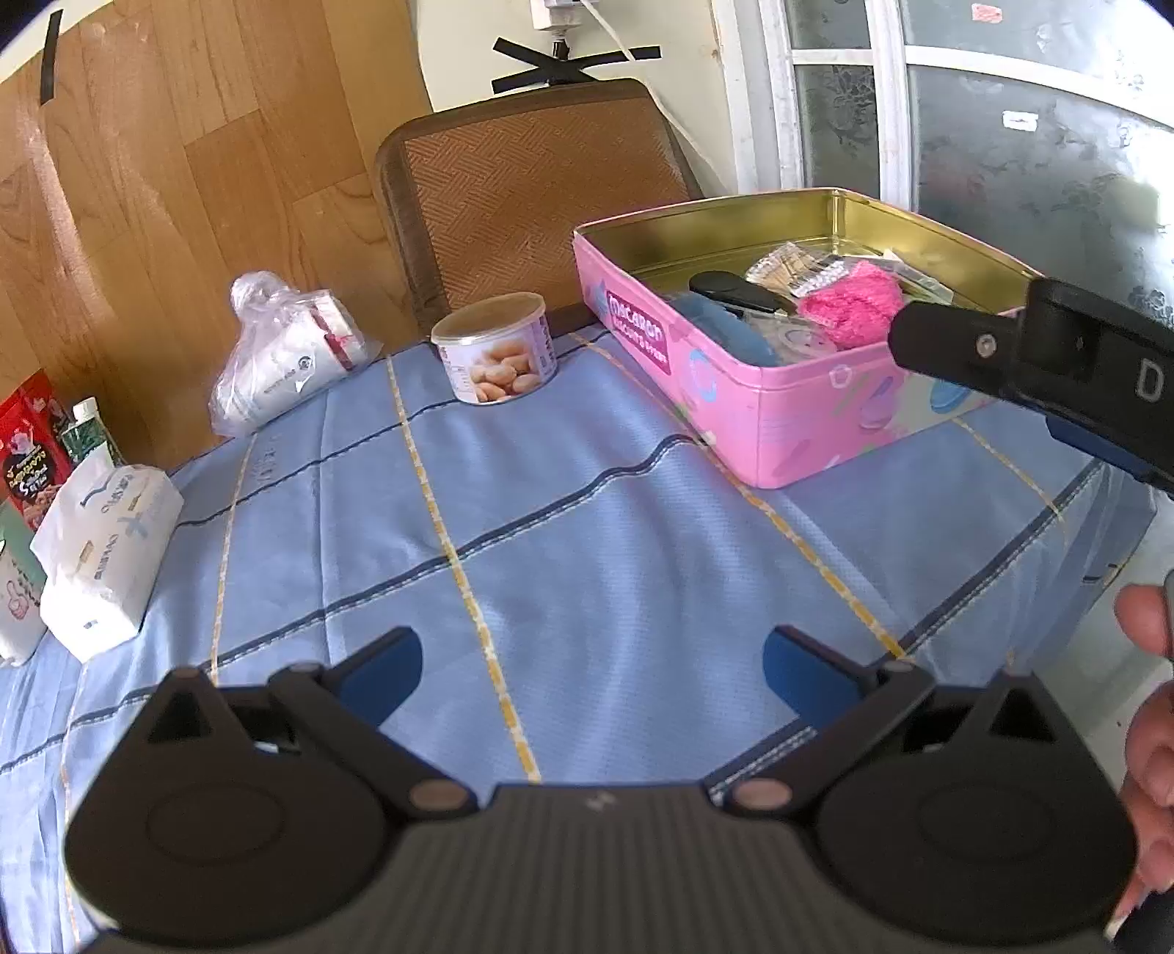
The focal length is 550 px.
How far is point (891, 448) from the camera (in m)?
0.272
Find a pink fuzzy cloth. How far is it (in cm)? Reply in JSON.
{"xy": [858, 310], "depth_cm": 31.0}
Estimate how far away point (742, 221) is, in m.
0.480
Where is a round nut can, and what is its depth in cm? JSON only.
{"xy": [495, 346], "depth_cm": 35.0}
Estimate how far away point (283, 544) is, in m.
0.304
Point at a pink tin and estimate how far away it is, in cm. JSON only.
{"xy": [780, 425], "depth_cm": 24.2}
